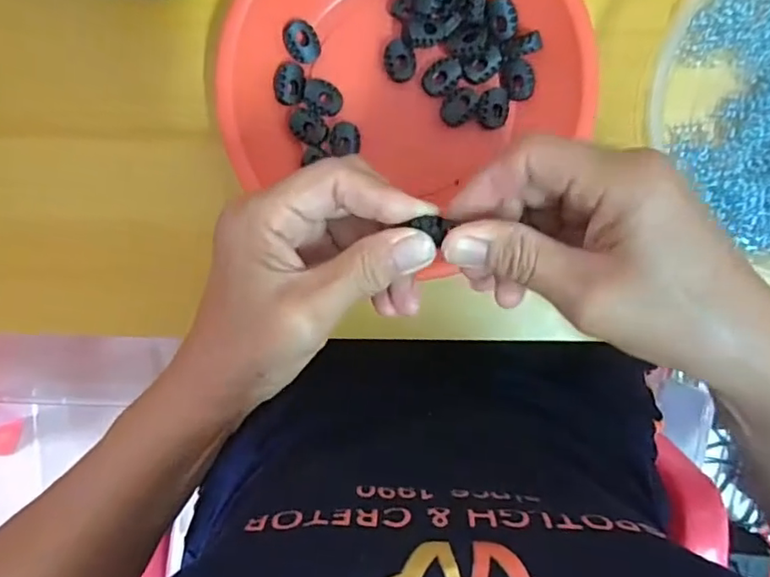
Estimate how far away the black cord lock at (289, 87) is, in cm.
32.3
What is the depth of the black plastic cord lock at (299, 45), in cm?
31.9
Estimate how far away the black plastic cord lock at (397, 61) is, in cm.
32.1
